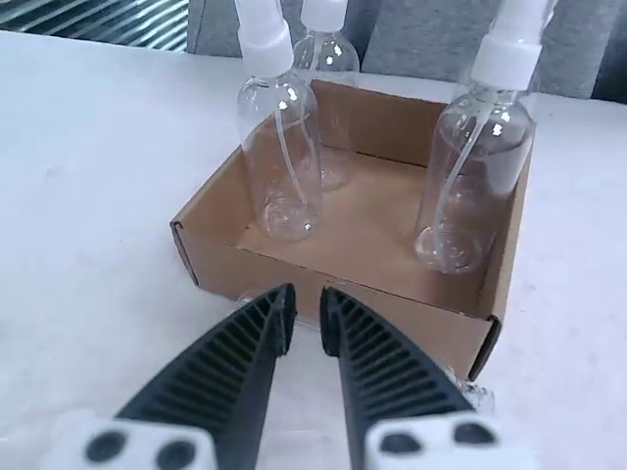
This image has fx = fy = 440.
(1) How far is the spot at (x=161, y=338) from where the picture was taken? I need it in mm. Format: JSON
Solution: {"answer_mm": 244}
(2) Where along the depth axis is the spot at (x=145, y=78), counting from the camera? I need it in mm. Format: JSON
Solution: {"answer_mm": 460}
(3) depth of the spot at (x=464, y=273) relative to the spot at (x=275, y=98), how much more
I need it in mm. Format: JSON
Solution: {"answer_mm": 57}
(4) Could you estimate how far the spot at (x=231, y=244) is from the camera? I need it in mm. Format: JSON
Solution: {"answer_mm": 293}
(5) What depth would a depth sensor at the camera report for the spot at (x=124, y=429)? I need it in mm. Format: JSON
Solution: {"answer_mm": 75}
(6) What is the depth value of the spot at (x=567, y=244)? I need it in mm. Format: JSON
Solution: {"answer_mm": 291}
